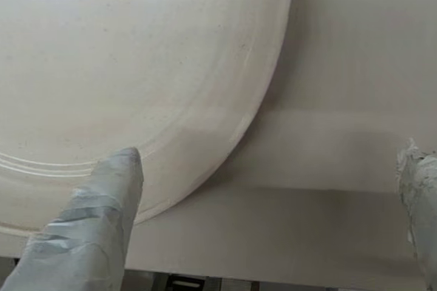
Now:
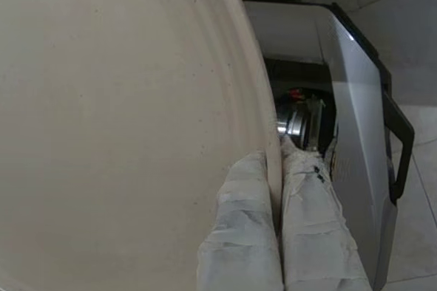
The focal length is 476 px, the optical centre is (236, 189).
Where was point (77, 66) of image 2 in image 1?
out of view
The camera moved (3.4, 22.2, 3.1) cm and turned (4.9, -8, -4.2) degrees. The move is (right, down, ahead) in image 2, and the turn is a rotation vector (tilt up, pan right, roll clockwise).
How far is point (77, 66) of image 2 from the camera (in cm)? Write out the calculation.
Same point in image 1: out of view, so can't triangulate
Depth by eye ≈ 15.6 cm
